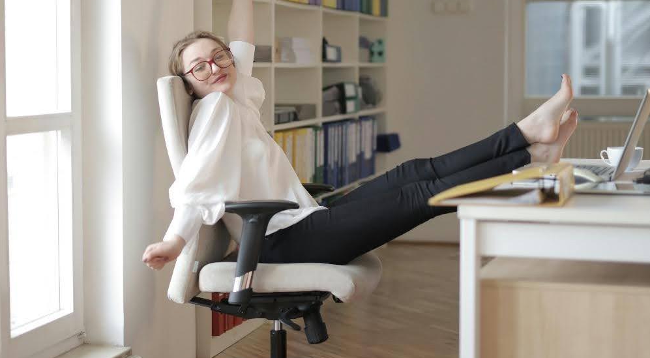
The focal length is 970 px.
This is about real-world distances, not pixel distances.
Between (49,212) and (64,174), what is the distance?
0.38ft

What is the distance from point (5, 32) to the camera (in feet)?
7.95

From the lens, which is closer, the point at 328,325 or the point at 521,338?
the point at 521,338

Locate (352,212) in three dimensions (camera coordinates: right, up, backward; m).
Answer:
(0.07, -0.09, -2.65)

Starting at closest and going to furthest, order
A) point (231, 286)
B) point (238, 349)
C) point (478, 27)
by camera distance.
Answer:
point (231, 286) → point (238, 349) → point (478, 27)

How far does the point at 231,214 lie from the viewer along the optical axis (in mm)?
2712

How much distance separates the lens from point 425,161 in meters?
2.86

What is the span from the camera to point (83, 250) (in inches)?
110

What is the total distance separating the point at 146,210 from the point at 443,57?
319 cm

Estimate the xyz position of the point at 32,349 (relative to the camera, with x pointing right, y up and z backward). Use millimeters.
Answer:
(-780, -454, -2560)

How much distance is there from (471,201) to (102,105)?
129 cm

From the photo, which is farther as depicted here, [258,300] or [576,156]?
[576,156]

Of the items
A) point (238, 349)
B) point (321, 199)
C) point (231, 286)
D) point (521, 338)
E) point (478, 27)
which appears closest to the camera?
point (521, 338)

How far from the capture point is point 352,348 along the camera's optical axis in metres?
3.55

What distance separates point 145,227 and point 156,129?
0.31 meters

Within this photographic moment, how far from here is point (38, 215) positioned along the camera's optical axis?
8.59ft

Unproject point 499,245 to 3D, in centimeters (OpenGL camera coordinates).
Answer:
(34, -13, -192)

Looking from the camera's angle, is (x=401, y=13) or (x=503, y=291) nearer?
(x=503, y=291)

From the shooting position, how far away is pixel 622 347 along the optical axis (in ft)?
6.26

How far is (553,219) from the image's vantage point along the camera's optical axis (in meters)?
1.86

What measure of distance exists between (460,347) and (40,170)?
1293 millimetres

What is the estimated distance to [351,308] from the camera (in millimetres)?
4182

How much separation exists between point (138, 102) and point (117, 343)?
71 centimetres
